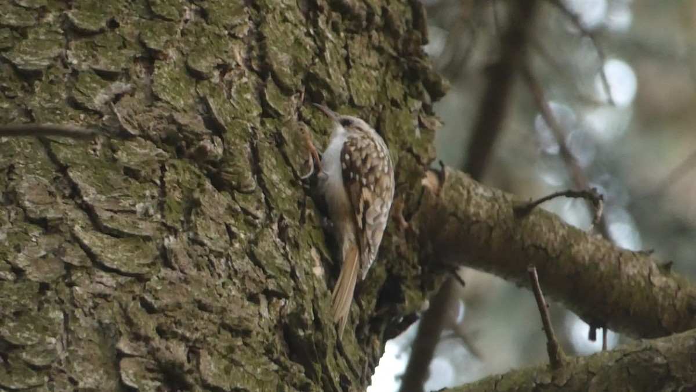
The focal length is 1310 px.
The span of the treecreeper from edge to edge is 3.5 centimeters.
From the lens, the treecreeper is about 71.8 centimeters away.
